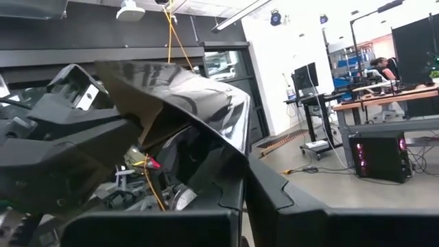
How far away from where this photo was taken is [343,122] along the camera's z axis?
9.308 feet

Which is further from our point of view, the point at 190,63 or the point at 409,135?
the point at 190,63

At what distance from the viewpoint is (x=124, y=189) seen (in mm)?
2913

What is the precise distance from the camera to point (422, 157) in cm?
250.3

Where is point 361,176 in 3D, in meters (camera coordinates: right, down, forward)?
(1.605, 0.624, 2.572)

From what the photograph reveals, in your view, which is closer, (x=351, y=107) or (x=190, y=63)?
(x=351, y=107)

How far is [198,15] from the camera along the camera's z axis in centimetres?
435.9

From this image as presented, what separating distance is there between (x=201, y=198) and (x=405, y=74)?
367.0cm

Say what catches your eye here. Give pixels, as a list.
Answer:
- shiny curved dish (185, 99)

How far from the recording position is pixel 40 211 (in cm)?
13.3

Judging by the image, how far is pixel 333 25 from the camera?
4.734 metres

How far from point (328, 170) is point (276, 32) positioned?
3589 millimetres

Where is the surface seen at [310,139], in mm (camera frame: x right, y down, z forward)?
(1578, 288, 4061)

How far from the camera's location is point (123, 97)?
0.123 meters

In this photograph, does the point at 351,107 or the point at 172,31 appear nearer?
the point at 351,107

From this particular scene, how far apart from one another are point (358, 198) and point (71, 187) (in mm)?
2578

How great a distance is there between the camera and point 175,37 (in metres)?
3.972

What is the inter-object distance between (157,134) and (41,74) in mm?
3537
